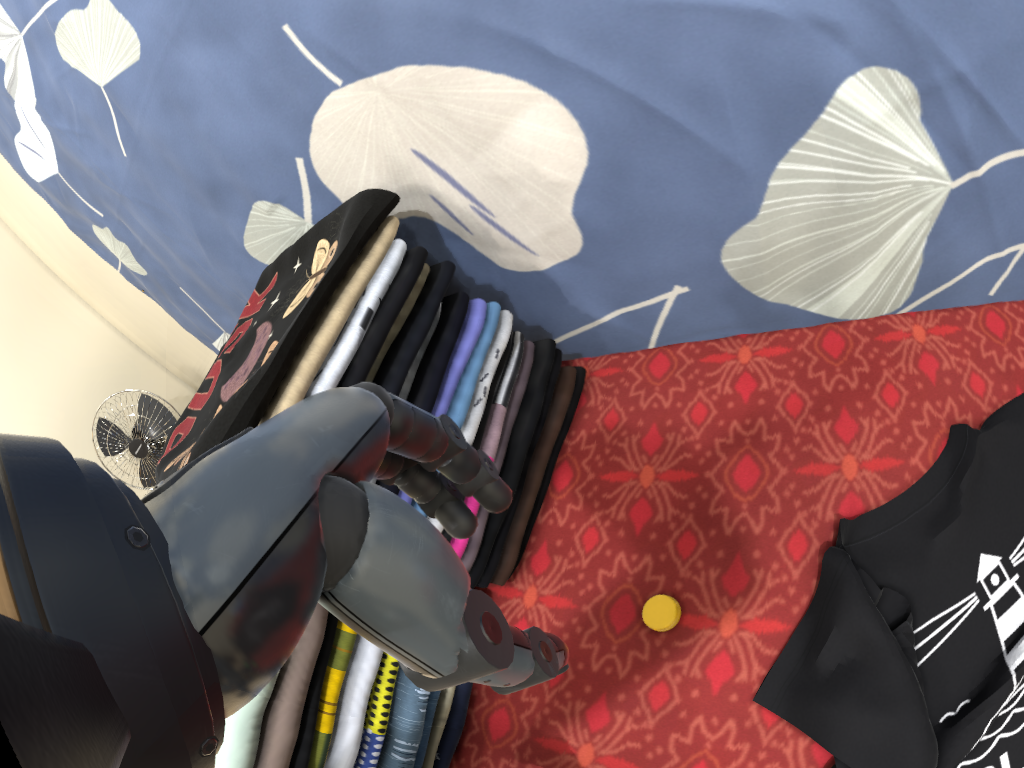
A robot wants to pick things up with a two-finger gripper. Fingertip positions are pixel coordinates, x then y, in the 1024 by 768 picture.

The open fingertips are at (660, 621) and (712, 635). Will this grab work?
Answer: No

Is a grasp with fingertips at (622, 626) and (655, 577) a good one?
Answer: No

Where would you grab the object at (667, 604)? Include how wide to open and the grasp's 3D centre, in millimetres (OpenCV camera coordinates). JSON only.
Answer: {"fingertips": [[648, 640], [677, 586]], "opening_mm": 52, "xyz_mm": [126, 192, 319]}

